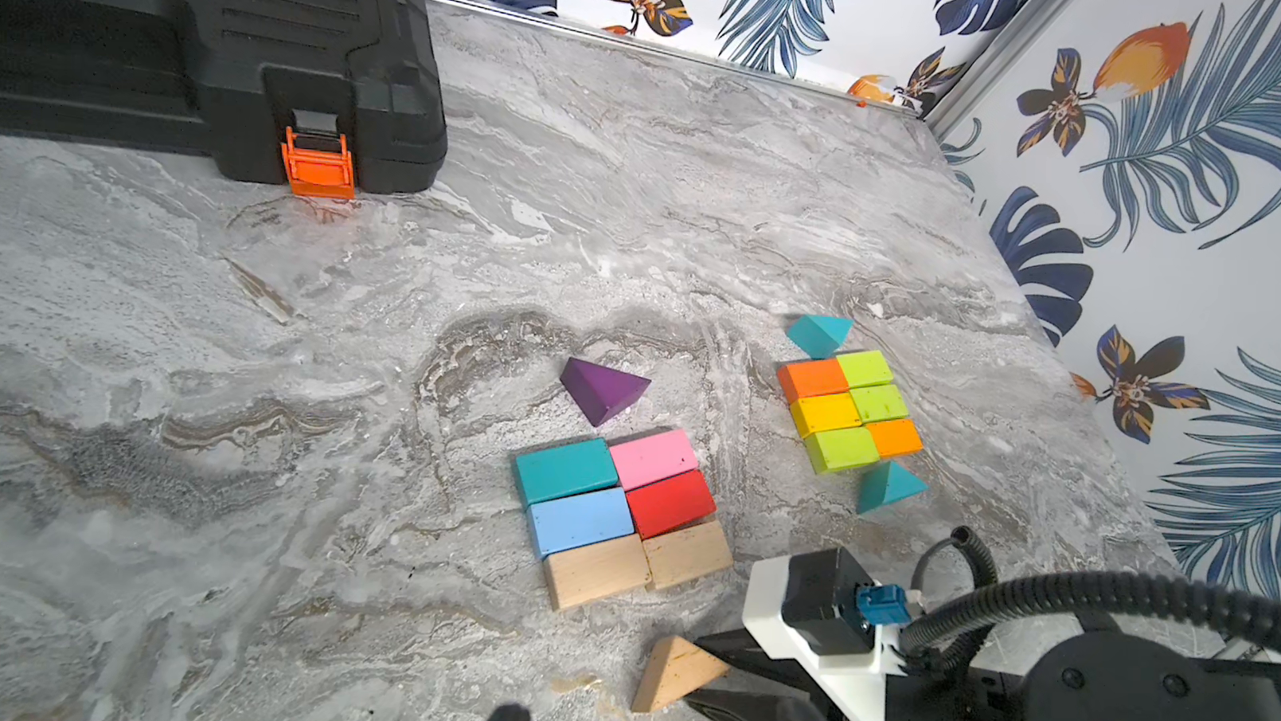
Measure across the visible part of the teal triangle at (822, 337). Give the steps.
Physical size: about 5.0 cm
Edge pixels: (787, 334), (845, 339)
Size in the image = sqrt((845 - 787)^2 + (339 - 334)^2) = 58 px
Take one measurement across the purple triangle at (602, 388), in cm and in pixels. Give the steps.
Physical size: about 3.9 cm
Edge pixels: (592, 425), (609, 368)
Size in the image = sqrt((609 - 592)^2 + (425 - 368)^2) = 59 px
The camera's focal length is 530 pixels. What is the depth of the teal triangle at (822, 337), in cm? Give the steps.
Depth = focal length * physical size / size in the image = 530 * 5.0 / 58 = 45.7 cm
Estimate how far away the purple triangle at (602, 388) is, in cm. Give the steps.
Depth = focal length * physical size / size in the image = 530 * 3.9 / 59 = 35.0 cm
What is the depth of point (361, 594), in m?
0.27
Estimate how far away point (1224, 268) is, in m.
0.56
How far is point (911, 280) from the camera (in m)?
0.59
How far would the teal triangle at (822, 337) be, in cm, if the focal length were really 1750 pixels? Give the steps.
Depth = focal length * physical size / size in the image = 1750 * 5.0 / 58 = 150.9 cm
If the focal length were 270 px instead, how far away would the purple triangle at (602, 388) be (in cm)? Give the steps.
Depth = focal length * physical size / size in the image = 270 * 3.9 / 59 = 17.8 cm
